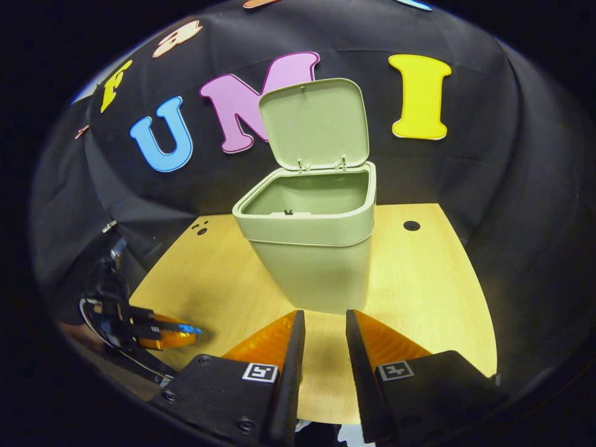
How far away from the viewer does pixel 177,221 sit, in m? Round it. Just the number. 0.95
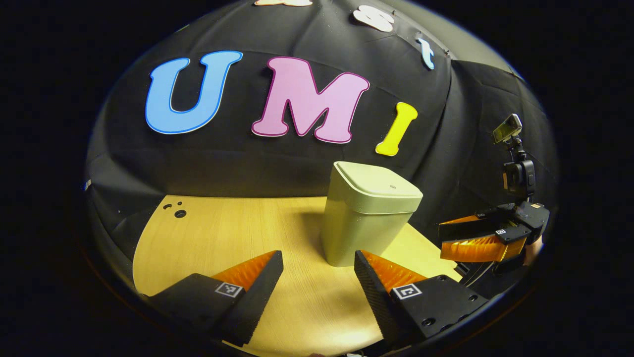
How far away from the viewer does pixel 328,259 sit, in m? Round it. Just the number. 0.39
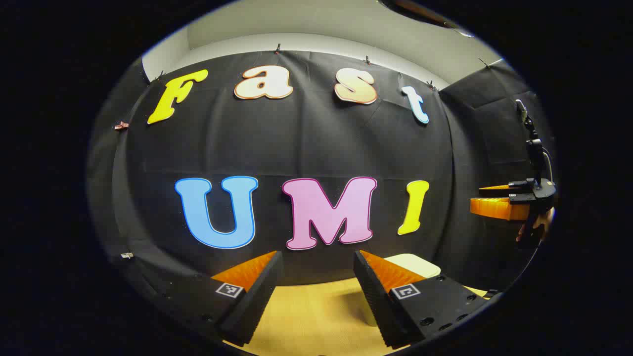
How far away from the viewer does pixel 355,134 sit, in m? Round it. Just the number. 0.56
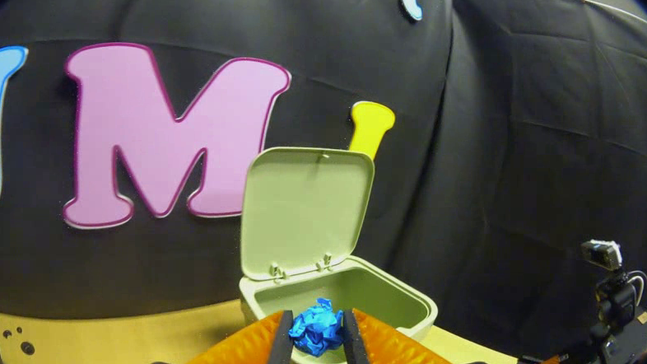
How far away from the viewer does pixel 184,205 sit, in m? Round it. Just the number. 0.37
